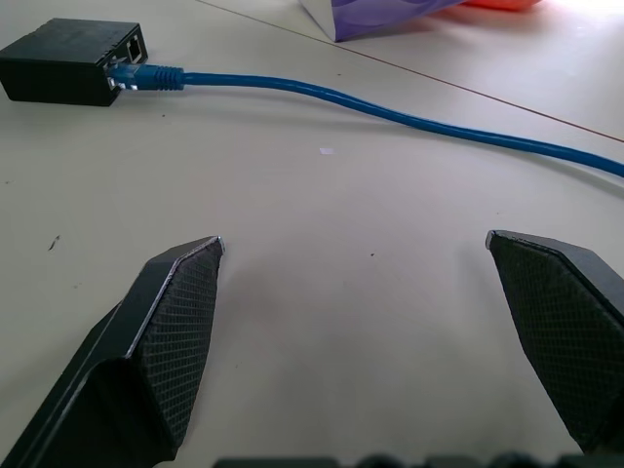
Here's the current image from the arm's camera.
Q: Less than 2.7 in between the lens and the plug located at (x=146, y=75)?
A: No.
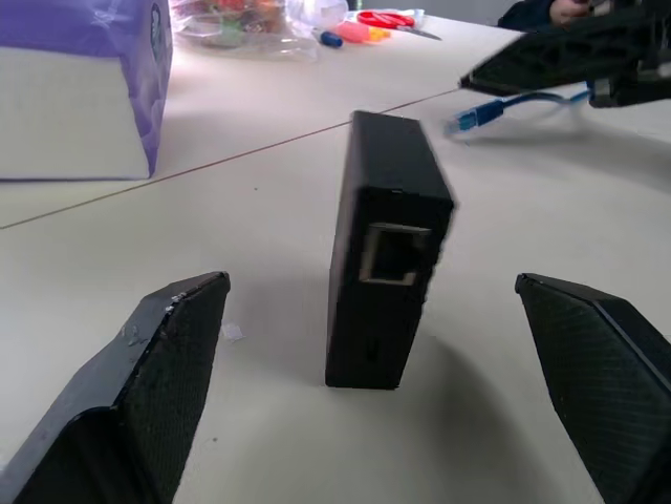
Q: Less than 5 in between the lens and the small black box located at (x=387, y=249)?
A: Yes.
